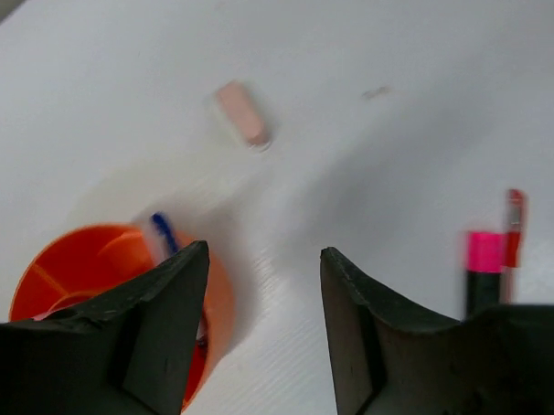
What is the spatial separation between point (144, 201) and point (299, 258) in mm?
157

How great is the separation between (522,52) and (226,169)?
28.4 centimetres

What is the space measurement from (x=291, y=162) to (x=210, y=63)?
0.124 metres

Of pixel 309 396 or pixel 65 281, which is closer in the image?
pixel 65 281

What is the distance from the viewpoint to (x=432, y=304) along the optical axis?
311 mm

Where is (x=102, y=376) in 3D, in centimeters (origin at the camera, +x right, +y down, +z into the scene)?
(-3.1, 3.0, 6.2)

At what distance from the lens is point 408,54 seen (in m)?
0.326

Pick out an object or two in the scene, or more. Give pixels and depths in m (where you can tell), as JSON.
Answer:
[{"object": "pinkish eraser", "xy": [242, 126], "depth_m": 0.301}, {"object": "blue pen", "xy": [163, 232]}, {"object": "tub", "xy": [71, 268], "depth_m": 0.266}]

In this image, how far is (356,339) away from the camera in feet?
0.248

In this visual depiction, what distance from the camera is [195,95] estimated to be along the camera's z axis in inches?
13.60

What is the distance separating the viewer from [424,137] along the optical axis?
320mm

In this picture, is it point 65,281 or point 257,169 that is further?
point 257,169

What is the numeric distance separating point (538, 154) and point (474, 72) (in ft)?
0.298

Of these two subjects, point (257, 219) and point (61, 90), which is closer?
point (257, 219)

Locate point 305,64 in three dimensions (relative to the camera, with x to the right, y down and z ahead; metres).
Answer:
(0.027, -0.133, 0.336)

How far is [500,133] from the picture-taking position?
313 mm

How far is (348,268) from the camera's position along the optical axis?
0.114 m

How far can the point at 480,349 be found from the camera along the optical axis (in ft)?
0.120
